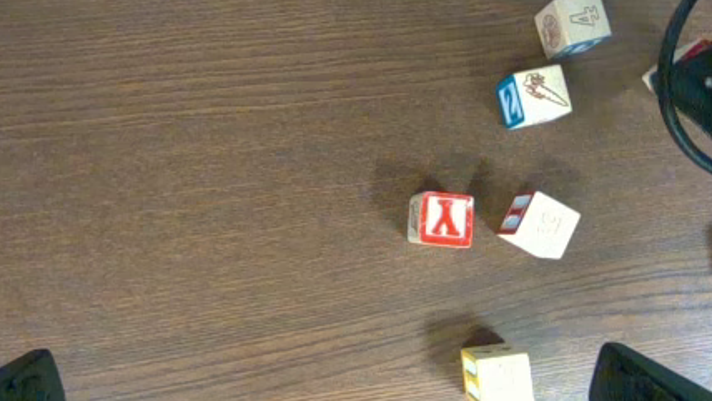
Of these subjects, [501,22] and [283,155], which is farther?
[501,22]

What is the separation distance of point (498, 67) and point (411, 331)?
180 millimetres

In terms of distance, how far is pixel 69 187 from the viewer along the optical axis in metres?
0.320

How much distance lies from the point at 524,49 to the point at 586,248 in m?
0.137

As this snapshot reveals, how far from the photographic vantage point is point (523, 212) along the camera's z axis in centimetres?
32.5

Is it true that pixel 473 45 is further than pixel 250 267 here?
Yes

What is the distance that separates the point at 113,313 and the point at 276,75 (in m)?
0.177

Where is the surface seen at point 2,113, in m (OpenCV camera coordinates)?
(-0.217, -0.053, 0.318)

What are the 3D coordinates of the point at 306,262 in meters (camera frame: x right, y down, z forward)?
(-0.031, 0.038, 0.335)

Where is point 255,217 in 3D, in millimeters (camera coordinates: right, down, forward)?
(-63, 10, 333)

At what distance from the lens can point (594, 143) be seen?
36.2 centimetres

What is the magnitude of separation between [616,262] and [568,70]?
0.425 ft

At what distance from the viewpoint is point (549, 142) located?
359 millimetres

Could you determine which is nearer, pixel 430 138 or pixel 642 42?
pixel 430 138

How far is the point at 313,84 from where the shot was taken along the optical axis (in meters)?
0.343

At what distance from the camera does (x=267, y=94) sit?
13.33 inches

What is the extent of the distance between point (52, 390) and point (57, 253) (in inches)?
10.22

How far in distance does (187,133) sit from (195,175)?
0.027 meters

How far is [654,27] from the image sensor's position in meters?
0.374

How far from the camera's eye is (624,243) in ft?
1.182

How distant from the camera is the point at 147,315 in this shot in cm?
32.1
